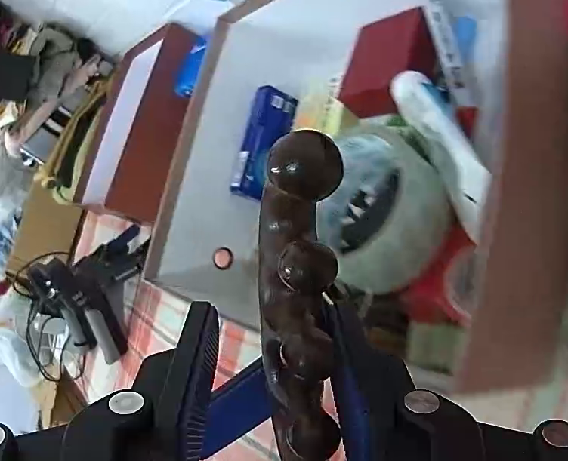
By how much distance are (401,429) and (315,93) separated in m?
0.39

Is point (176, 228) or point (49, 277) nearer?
point (176, 228)

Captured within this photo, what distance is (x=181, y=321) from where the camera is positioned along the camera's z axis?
0.55m

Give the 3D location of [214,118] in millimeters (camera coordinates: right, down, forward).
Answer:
(-64, -103, 419)

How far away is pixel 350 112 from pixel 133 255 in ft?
1.22

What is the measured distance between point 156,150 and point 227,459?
405mm

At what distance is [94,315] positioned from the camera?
650mm

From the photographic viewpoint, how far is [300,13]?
376 mm

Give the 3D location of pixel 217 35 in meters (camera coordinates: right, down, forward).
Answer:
(-0.063, -0.185, 0.414)

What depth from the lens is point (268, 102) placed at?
0.43m

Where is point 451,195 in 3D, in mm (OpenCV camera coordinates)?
(90, -18, 238)

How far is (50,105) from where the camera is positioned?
2.330ft

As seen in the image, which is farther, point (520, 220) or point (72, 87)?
point (72, 87)

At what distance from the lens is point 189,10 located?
57.5 centimetres

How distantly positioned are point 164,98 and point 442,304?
0.50 m

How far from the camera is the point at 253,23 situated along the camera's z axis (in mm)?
407

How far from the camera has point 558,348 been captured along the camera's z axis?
0.22 m

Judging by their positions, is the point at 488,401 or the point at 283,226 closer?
the point at 283,226

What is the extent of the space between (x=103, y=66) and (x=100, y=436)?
819mm

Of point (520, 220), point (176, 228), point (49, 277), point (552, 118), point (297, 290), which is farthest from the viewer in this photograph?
point (49, 277)

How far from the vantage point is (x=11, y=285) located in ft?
3.96

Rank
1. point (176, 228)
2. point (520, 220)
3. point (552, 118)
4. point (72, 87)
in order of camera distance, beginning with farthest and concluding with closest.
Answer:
point (72, 87)
point (176, 228)
point (552, 118)
point (520, 220)

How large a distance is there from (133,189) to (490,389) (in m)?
0.53
